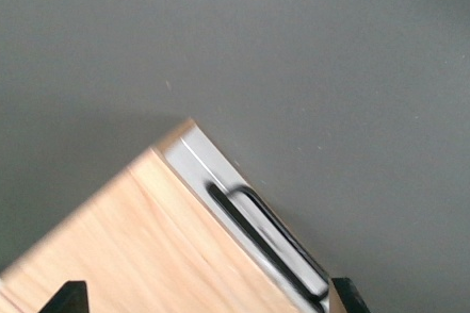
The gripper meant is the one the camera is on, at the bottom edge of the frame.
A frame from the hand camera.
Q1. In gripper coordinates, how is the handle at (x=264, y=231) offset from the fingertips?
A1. right by 4.1cm, down by 5.3cm, forward by 28.9cm

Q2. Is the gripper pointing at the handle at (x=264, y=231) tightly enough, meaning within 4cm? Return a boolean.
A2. false

